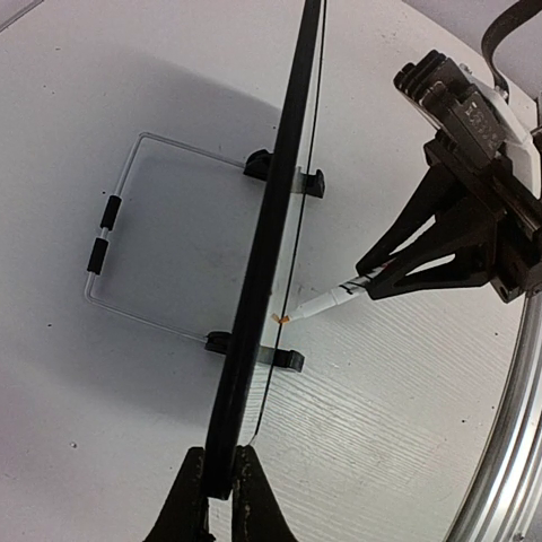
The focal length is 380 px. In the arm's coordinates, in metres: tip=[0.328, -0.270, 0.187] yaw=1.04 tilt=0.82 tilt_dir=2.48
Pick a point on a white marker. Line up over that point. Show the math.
White marker: pixel (352, 288)
Going straight down, the gripper lands at: (225, 458)
Error right in the image ≈ 0.087 m
Error up in the image ≈ 0.078 m
Image right, in the arm's axes = (cos(yaw), sin(yaw)) = (cos(1.04), sin(1.04)) = (0.506, 0.862)
Image up, in the arm's axes = (-sin(yaw), cos(yaw)) = (-0.862, 0.506)
Move = error right · image right + error up · image up = 0.087 · (0.506, 0.862) + 0.078 · (-0.862, 0.506) = (-0.023, 0.114) m
Target = tip + move = (0.328, -0.270) + (-0.023, 0.114) = (0.305, -0.156) m
Distance to move = √((-0.023)² + 0.114²) = 0.116 m
Already lined up (within 0.02 m)? 0.116 ≥ 0.02, so no
